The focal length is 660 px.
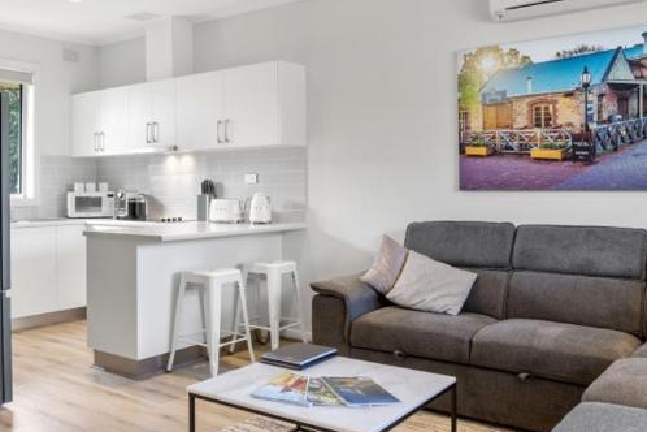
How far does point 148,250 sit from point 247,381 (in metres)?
1.61

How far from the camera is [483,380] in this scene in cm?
344

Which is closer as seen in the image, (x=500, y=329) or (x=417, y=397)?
(x=417, y=397)

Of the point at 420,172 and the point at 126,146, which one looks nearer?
the point at 420,172

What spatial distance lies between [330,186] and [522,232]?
4.71 feet

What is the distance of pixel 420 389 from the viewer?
265 centimetres

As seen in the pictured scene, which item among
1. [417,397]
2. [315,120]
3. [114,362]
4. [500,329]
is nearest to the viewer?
[417,397]

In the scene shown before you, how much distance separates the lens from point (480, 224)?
14.0 ft

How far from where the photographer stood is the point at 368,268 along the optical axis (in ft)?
15.5

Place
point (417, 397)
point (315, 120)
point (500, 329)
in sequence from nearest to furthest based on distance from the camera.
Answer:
point (417, 397), point (500, 329), point (315, 120)

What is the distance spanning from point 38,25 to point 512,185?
4234 millimetres

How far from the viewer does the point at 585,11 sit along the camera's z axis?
4038 millimetres

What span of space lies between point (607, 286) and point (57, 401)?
3071 mm

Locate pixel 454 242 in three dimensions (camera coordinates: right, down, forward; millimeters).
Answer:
(787, 166, 4259)

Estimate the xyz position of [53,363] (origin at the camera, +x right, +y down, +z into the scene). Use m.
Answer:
(-1.87, 1.03, 4.35)

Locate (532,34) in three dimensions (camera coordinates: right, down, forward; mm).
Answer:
(1234, -1100, 4214)

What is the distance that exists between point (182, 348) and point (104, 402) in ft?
2.68

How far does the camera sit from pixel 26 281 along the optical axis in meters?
5.25

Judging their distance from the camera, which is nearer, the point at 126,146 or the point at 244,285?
the point at 244,285

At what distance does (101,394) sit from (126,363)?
375 mm

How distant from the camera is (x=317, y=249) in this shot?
504 cm

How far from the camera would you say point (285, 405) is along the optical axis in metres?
2.39

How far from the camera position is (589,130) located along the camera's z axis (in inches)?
160
